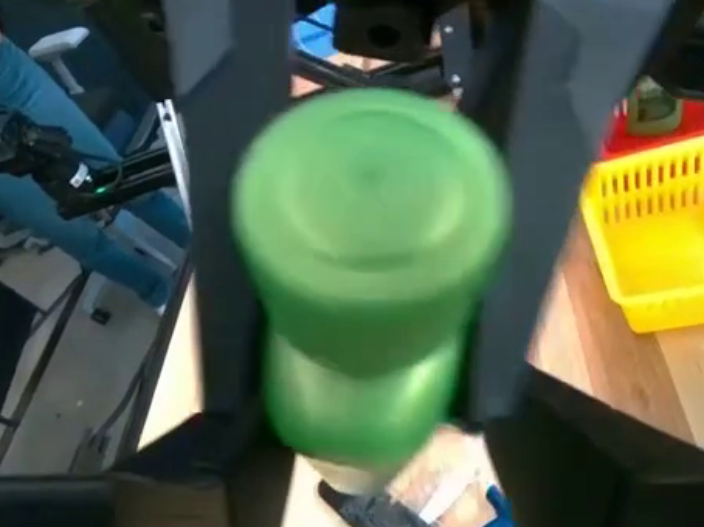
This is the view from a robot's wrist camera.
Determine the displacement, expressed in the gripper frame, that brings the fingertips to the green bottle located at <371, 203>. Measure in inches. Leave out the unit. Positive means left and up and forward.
0, 2, -2
